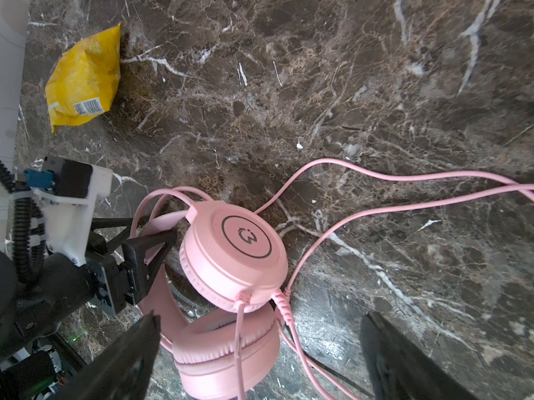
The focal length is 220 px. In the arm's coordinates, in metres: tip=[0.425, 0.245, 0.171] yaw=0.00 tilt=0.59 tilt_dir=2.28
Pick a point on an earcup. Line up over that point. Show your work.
Earcup: pixel (204, 343)
Where the gripper would land: (316, 244)
Offset right in the picture ≈ -0.078 m
Offset up in the picture ≈ -0.067 m
Picture right, in the arm's axes = (cos(yaw), sin(yaw)) = (cos(0.00), sin(0.00)) = (1.000, 0.000)
Picture up, in the arm's axes = (-sin(yaw), cos(yaw)) = (0.000, 1.000)
Move = offset right × picture right + offset up × picture up = -0.078 × (1.000, 0.000) + (-0.067) × (0.000, 1.000) = (-0.078, -0.067) m
New position = tip + move = (0.425, 0.245) + (-0.078, -0.067) = (0.347, 0.178) m
Distance to move = √((-0.078)² + (-0.067)²) = 0.103 m
Lined up before moving (within 0.02 m)? 0.103 ≥ 0.02, so no
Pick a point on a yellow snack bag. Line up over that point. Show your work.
Yellow snack bag: pixel (82, 85)
Where the gripper would land: (316, 244)
Offset right in the picture ≈ -0.279 m
Offset up in the picture ≈ 0.177 m
Picture right, in the arm's axes = (cos(yaw), sin(yaw)) = (cos(0.00), sin(0.00)) = (1.000, 0.000)
Picture up, in the arm's axes = (-sin(yaw), cos(yaw)) = (0.000, 1.000)
Move = offset right × picture right + offset up × picture up = -0.279 × (1.000, 0.000) + 0.177 × (0.000, 1.000) = (-0.279, 0.177) m
New position = tip + move = (0.425, 0.245) + (-0.279, 0.177) = (0.146, 0.422) m
Distance to move = √((-0.279)² + 0.177²) = 0.330 m
Lined up before moving (within 0.02 m)? 0.330 ≥ 0.02, so no
